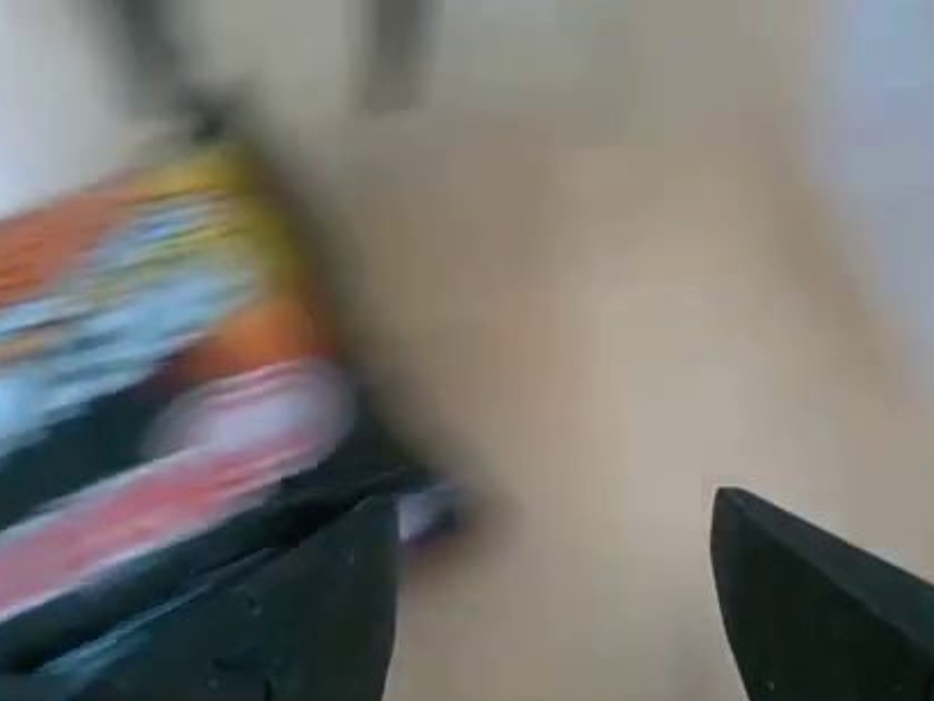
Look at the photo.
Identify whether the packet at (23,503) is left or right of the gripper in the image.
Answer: left
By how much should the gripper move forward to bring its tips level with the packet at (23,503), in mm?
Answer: 10
